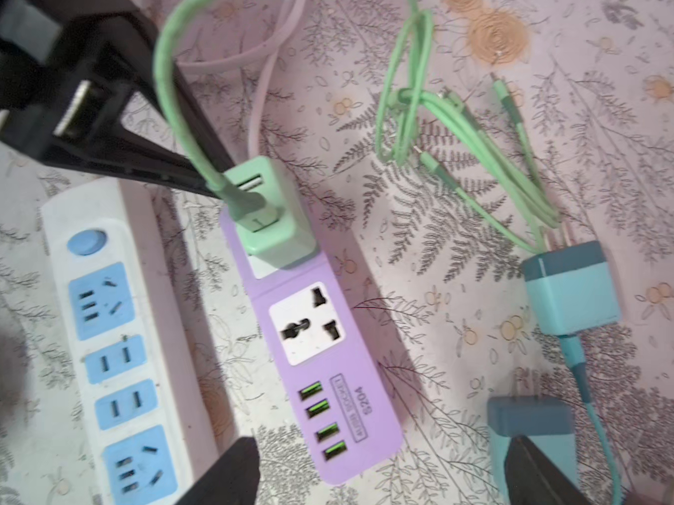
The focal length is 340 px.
Seen by the camera, which item is not farther right, the blue plugs near (x=572, y=291) or the white power strip near (x=111, y=348)?
Answer: the white power strip
If you numbered the purple power strip near (x=323, y=370) and the blue plugs near (x=572, y=291) from right to left, which would get number 1: the purple power strip near (x=323, y=370) or the blue plugs near (x=572, y=291)?
Answer: the blue plugs
Moving the white power strip near (x=111, y=348) away from the photo's centre by pulling: which side is the puller on, right or left?
Answer: left
